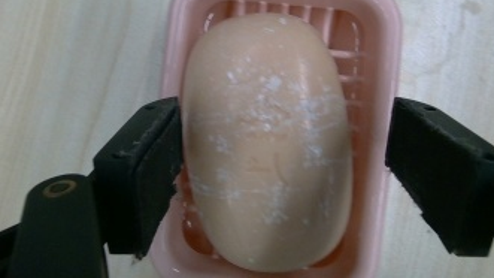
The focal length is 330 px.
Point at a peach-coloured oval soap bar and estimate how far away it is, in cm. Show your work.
Pixel: (266, 124)
Opposite edges: (186, 148), (350, 137)
Size in the image = sqrt((350 - 186)^2 + (148 - 137)^2) = 164 px
True size: about 5.4 cm
Depth = focal length * true size / size in the image = 330 * 5.4 / 164 = 10.9 cm
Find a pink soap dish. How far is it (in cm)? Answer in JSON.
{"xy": [339, 0], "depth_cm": 12.1}
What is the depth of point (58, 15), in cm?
15.5
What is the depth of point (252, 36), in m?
0.11
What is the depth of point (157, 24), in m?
0.15
